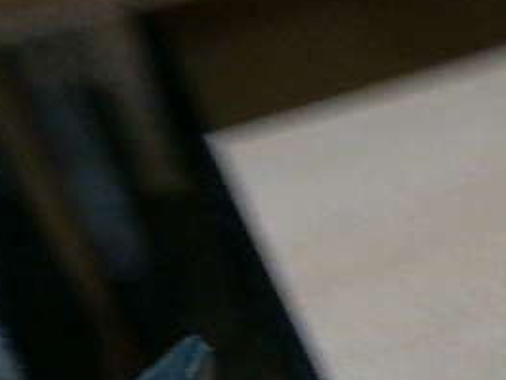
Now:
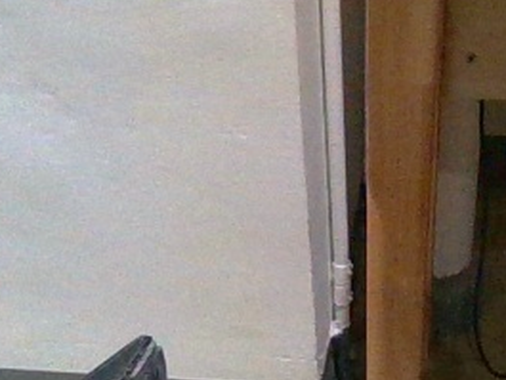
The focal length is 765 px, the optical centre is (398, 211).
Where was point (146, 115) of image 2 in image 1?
out of view
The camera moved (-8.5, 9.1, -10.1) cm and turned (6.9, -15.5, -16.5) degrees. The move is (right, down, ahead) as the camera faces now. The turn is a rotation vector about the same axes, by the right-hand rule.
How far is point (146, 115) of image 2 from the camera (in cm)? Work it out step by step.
Same point in image 1: out of view, so can't triangulate
Estimated depth ≈ 75.7 cm
